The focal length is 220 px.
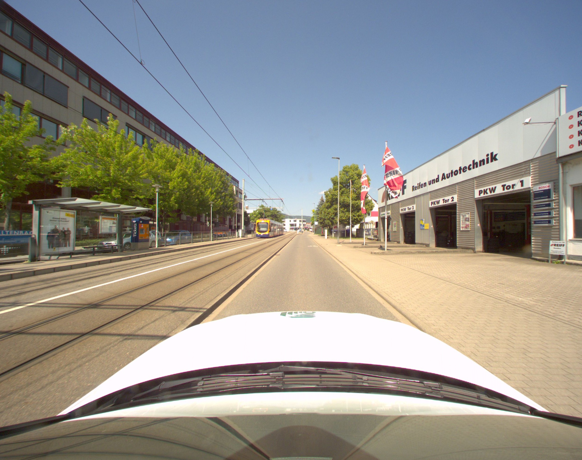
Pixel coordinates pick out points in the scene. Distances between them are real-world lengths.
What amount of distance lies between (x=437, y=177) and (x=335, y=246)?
9211 millimetres

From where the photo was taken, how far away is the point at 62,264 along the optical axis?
7.38 m

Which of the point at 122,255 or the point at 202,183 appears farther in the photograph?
the point at 202,183

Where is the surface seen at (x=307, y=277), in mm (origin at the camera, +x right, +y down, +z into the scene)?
(387, 1548, 7057)

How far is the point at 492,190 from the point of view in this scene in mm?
11217

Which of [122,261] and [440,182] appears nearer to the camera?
[122,261]

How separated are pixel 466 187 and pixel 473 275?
29.9 feet

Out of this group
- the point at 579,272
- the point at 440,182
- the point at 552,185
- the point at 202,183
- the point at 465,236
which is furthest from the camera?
the point at 202,183

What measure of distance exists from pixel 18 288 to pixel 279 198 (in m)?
32.9

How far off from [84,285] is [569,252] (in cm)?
1569

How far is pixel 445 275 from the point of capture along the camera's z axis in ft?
21.7

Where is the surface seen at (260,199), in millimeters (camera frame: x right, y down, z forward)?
(-6012, -5008, 37372)

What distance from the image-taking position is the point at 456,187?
552 inches

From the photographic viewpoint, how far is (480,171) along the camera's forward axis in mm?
12062

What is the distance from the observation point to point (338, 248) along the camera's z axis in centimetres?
1697

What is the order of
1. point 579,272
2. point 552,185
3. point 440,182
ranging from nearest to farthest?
point 579,272 → point 552,185 → point 440,182

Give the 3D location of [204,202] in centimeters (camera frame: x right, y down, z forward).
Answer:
(-1269, -362, 3046)

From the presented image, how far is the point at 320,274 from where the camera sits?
23.8ft

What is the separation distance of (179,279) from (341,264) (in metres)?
6.03

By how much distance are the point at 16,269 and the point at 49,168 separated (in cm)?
835

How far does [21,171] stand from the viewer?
37.5 ft

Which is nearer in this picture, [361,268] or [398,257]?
[361,268]

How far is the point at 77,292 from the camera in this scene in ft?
15.5
